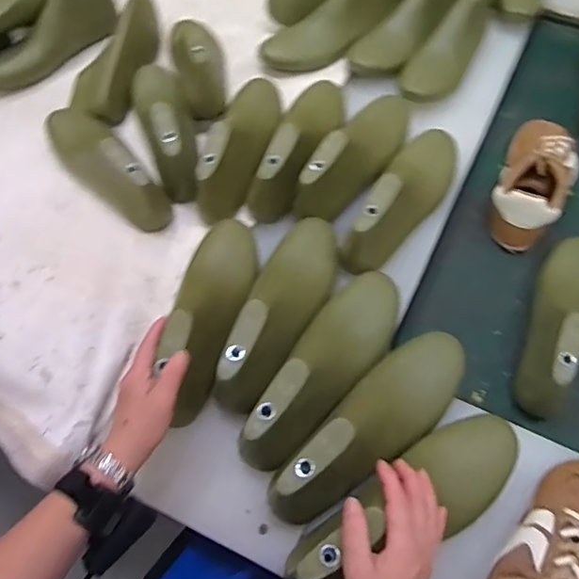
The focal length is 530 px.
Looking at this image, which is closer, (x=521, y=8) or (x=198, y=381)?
(x=198, y=381)

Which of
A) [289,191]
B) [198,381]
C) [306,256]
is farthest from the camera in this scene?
[289,191]

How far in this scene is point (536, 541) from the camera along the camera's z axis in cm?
47.0

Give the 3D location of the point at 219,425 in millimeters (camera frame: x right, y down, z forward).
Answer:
(-75, 147, 577)

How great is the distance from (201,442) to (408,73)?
628 millimetres

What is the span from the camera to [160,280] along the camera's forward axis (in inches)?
26.62

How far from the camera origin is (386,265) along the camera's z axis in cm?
67.8

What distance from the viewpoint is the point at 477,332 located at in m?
0.685

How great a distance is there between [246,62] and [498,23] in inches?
17.56

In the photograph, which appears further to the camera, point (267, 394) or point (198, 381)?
point (198, 381)

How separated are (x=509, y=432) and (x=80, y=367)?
1.536ft

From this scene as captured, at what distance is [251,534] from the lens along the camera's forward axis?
526mm

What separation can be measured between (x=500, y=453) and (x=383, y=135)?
453 millimetres

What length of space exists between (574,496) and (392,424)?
0.183 meters

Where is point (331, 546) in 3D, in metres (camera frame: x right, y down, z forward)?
(0.035, 0.214, 0.439)

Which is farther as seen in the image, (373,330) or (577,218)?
(577,218)

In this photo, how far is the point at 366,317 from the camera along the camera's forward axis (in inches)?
23.53

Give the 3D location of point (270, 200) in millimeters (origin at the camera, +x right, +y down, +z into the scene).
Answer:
(-25, -119, 712)

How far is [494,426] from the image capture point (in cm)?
53.2

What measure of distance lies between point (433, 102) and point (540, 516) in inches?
24.15

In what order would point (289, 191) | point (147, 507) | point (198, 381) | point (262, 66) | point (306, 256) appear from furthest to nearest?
point (262, 66)
point (289, 191)
point (306, 256)
point (198, 381)
point (147, 507)

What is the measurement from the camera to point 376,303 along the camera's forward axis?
60.7 cm

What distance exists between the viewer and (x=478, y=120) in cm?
84.3
